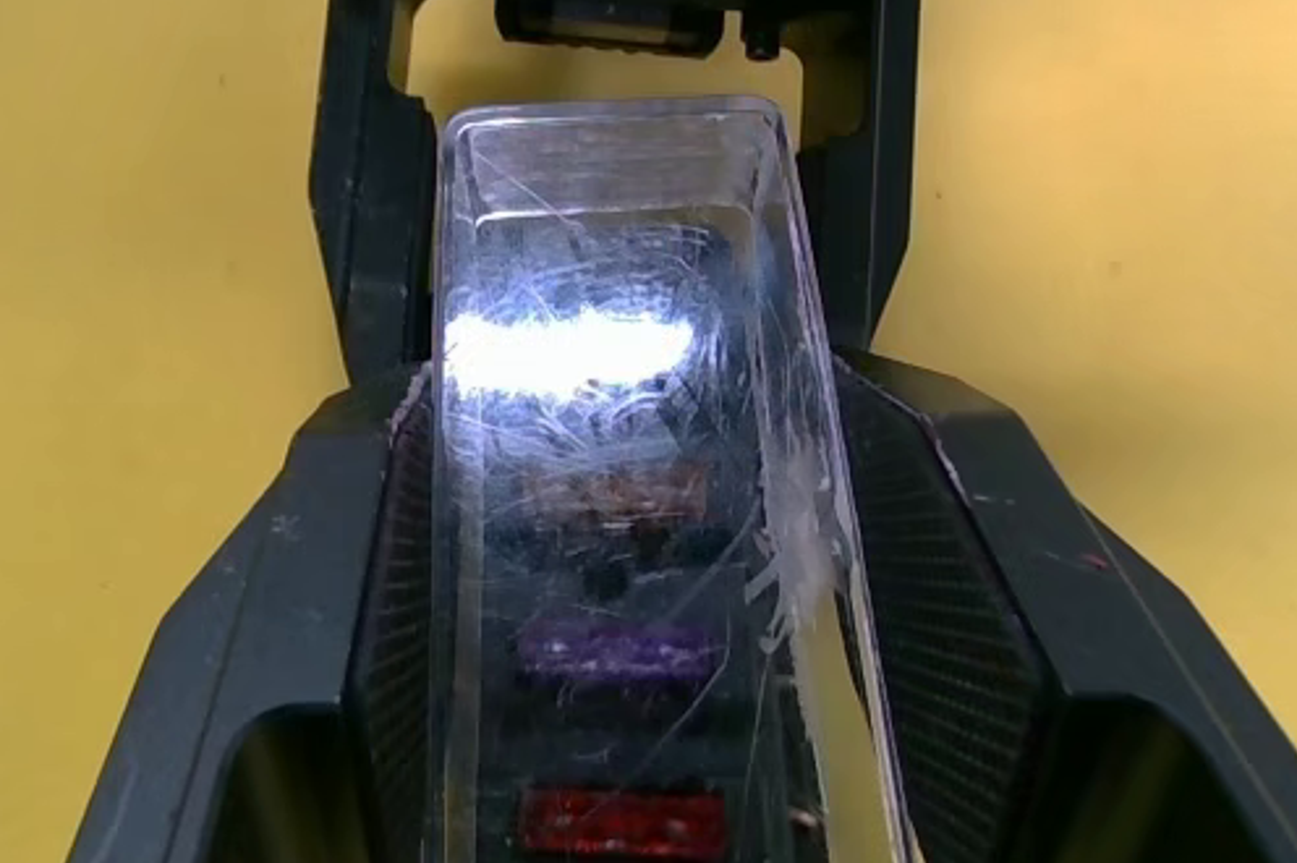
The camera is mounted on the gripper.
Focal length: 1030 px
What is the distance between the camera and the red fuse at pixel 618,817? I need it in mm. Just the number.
78
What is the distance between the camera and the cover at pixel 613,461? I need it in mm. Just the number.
92
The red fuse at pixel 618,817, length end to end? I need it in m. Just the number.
0.016
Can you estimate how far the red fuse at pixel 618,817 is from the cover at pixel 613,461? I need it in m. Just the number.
0.029
